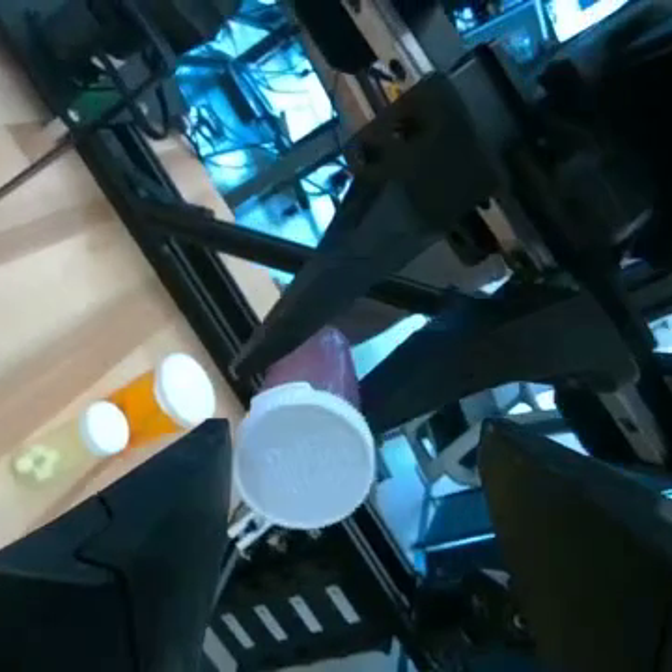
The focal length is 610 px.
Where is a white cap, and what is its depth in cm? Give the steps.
Pixel: (305, 458)
Edges: (273, 521), (335, 396)
Size in pixels = sqrt((335 - 273)^2 + (521 - 396)^2) = 140 px
True size: about 2.6 cm
Distance = focal length * true size / size in pixels = 610 * 2.6 / 140 = 11.3 cm
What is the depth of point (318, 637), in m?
0.587
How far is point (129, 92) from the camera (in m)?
0.480
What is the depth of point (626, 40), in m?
0.142
